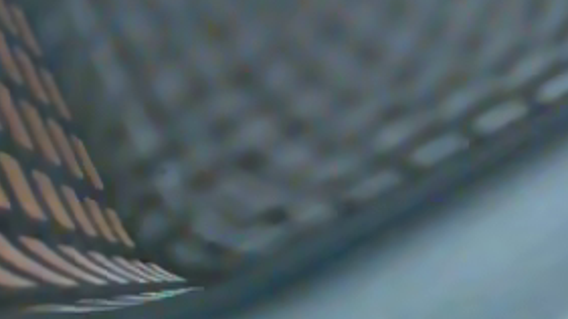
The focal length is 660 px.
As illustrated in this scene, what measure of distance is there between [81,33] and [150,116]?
5.5 cm

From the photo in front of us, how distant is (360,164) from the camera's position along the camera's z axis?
313 mm

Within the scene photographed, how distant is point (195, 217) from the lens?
30.5 cm

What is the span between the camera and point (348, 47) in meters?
0.331

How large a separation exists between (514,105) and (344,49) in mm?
90

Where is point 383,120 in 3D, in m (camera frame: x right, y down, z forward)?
(0.049, -0.019, 0.320)

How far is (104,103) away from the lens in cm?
32.0

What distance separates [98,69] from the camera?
32.5 cm

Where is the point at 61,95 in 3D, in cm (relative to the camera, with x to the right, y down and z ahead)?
(-10.5, -3.0, 32.1)

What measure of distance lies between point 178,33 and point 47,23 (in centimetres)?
6.3

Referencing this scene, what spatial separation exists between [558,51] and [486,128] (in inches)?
2.37

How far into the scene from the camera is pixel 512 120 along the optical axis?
0.319 metres

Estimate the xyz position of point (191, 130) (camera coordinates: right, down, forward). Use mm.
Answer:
(-43, -14, 317)

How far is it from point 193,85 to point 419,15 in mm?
121

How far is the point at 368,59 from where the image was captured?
32.9 cm

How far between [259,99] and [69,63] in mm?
93

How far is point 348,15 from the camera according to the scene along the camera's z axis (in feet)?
1.103

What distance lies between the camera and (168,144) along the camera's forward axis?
0.315 metres
